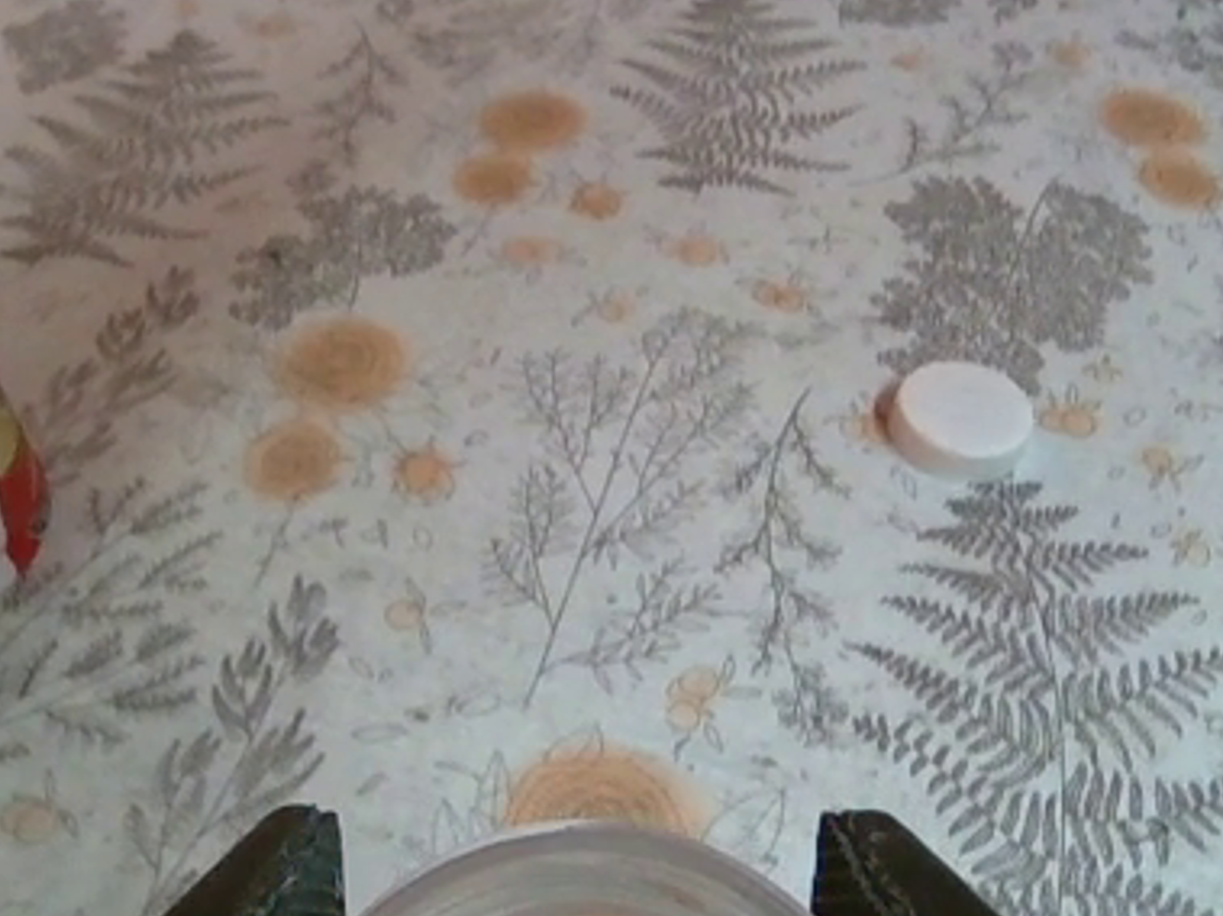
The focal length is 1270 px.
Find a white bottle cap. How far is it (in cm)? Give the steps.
Location: (960, 417)
Opposite edges: (885, 420), (1034, 420)
Size in pixels = 1034 - 885 = 149 px
True size ≈ 4.2 cm
Depth = focal length * true size / size in pixels = 1270 * 4.2 / 149 = 35.8 cm
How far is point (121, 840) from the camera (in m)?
0.284
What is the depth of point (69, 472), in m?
0.359
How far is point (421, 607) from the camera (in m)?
0.327
